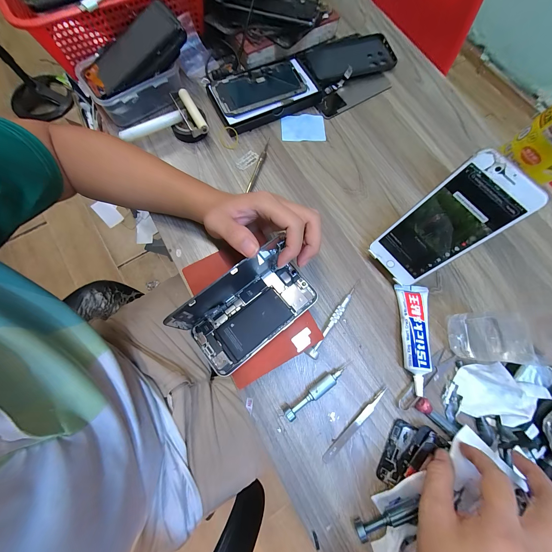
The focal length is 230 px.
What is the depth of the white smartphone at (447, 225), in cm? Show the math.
Edge pixels: (388, 271), (522, 172)
True size parallel to the image plane ≈ 19.1 cm
Size in pixels = √((522 - 388)² + (271 - 172)²) = 167 px
Distance = focal length × true size / size in pixels = 230 × 19.1 / 167 = 26.3 cm
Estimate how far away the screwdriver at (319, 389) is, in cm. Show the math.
Edge pixels: (285, 417), (348, 363)
True size parallel to the image plane ≈ 10.4 cm
Size in pixels = √((348 - 285)² + (417 - 363)²) = 83 px
Distance = focal length × true size / size in pixels = 230 × 10.4 / 83 = 28.8 cm
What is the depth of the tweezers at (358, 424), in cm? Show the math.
Edge pixels: (386, 388), (322, 460)
True size parallel to the image plane ≈ 11.9 cm
Size in pixels = √((386 - 322)² + (460 - 388)²) = 96 px
Distance = focal length × true size / size in pixels = 230 × 11.9 / 96 = 28.5 cm
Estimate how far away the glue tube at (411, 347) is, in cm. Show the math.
Edge pixels: (410, 285), (423, 395)
True size parallel to the image plane ≈ 14.4 cm
Size in pixels = √((423 - 410)² + (395 - 285)²) = 111 px
Distance = focal length × true size / size in pixels = 230 × 14.4 / 111 = 29.8 cm
